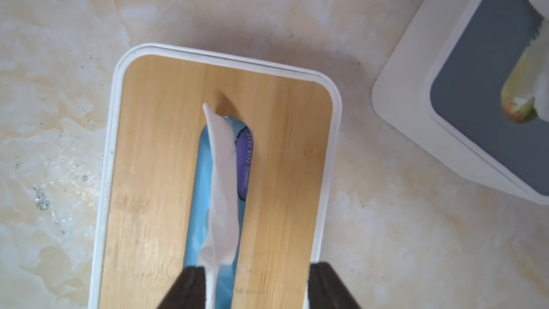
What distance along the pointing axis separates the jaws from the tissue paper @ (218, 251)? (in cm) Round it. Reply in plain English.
Counting only the direction the gripper points, the tissue paper @ (218, 251) is ahead of the jaw tips by 4 cm.
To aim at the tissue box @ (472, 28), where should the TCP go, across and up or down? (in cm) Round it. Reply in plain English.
In the wrist camera view, aligning the jaws with the tissue box @ (472, 28) takes a move of 13 cm right and 6 cm up.
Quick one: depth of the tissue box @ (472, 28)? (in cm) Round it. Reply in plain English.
The depth of the tissue box @ (472, 28) is 16 cm.
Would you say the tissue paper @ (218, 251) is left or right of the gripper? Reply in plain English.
To bring the tool in line with the tissue paper @ (218, 251), nudge it left.
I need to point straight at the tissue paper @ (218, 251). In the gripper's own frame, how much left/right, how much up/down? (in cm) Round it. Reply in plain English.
In the tool frame, pointing the fingers straight at the tissue paper @ (218, 251) calls for a shift of 2 cm left and 3 cm down.
